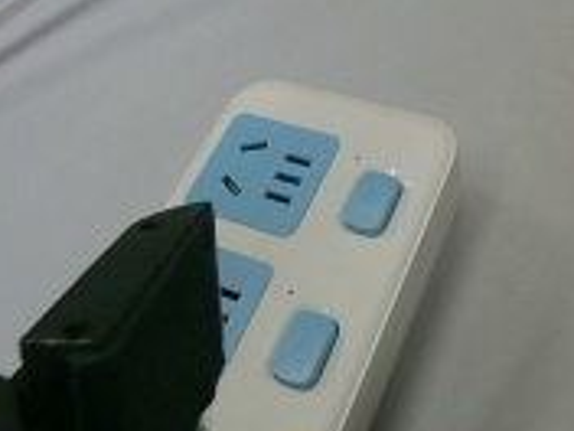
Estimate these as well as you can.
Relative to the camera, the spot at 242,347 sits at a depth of 18 centimeters.
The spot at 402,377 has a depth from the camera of 19 centimeters.
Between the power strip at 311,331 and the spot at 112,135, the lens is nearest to the power strip at 311,331.
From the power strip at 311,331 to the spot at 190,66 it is 13 centimeters.
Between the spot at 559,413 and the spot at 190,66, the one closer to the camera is the spot at 559,413.
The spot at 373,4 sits 27 centimeters from the camera.
